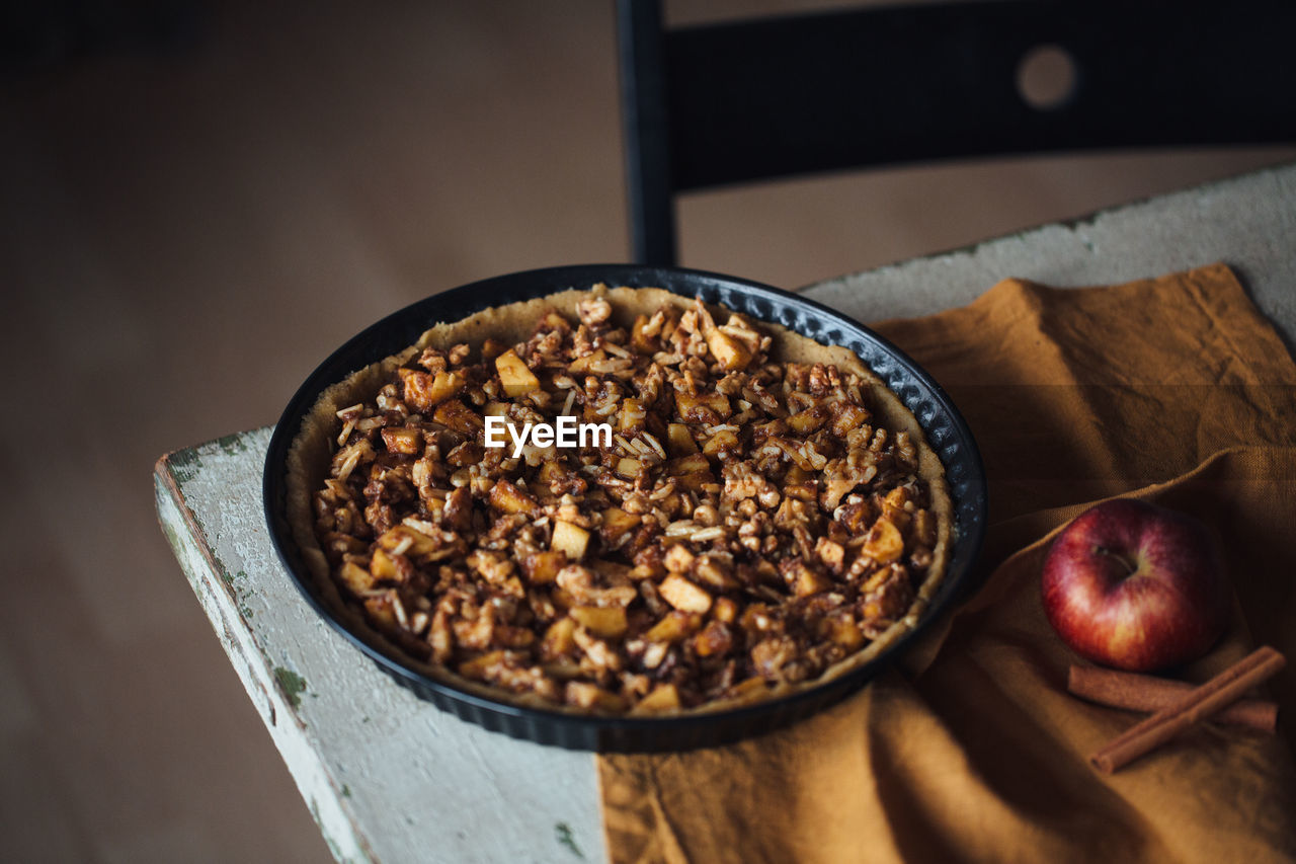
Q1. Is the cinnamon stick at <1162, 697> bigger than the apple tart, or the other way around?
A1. apple tart

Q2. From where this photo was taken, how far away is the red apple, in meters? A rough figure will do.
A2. 0.65

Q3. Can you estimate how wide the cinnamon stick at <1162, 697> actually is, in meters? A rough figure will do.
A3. 0.01

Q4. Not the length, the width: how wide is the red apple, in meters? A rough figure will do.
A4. 0.07

